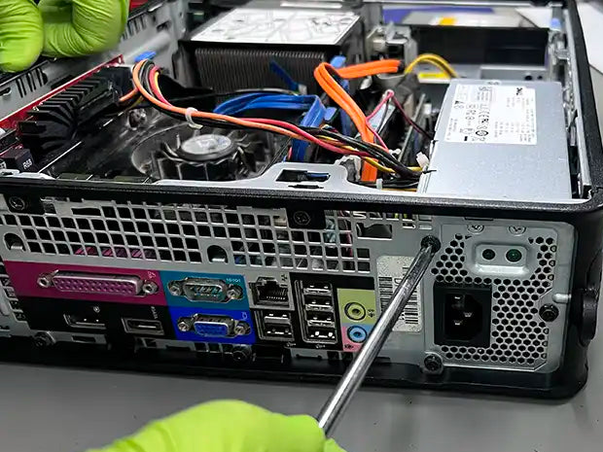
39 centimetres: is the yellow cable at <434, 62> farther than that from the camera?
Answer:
yes
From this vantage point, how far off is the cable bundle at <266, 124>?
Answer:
about 64.4 centimetres
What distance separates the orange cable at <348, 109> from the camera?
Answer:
about 71.9 centimetres
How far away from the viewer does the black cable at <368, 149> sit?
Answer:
about 64.4 centimetres
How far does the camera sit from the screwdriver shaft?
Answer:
about 55.8 centimetres
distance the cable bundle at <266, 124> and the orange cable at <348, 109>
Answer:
about 9.2 centimetres
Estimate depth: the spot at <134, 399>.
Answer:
about 64.9 centimetres
